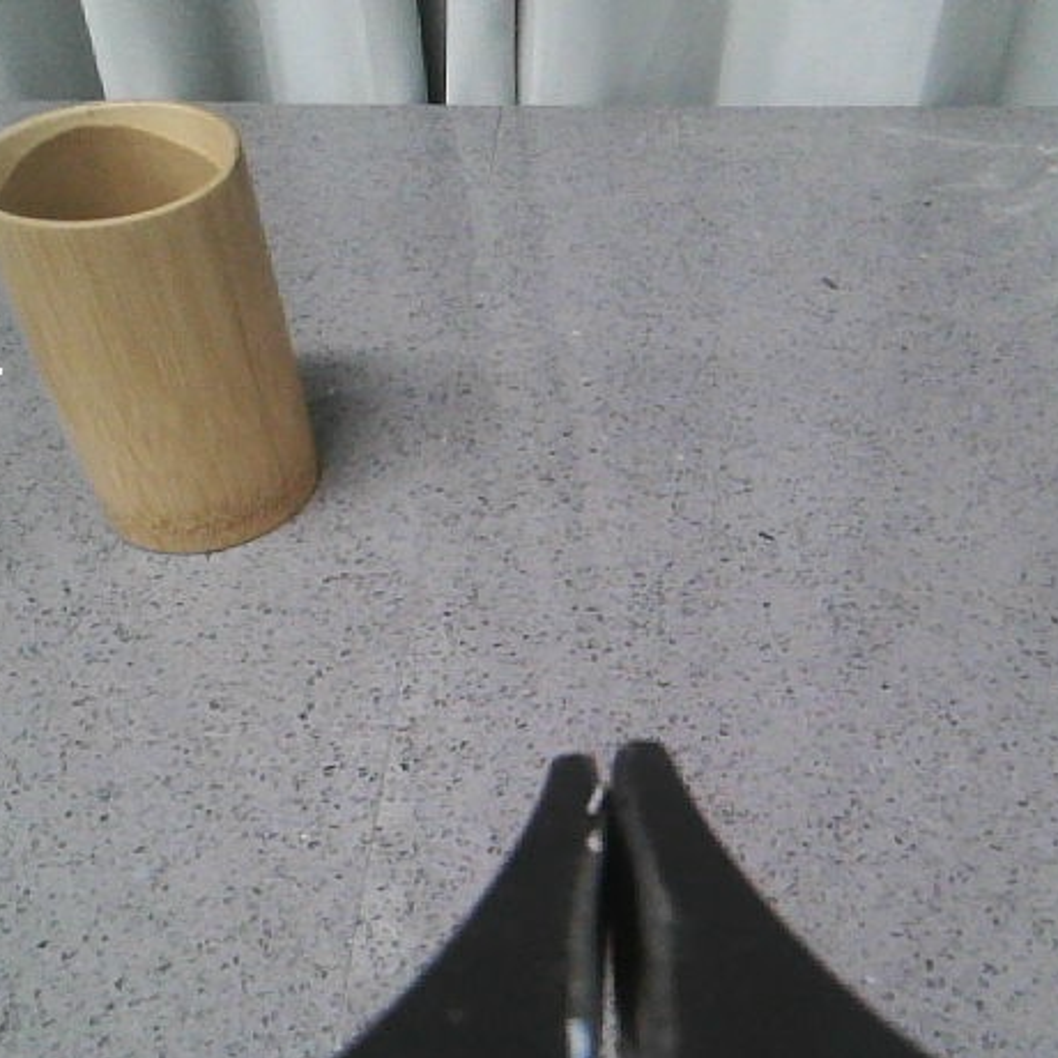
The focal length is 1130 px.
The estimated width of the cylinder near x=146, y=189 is three inches.
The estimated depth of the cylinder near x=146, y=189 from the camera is fifteen inches.
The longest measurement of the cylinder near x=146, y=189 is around six inches.
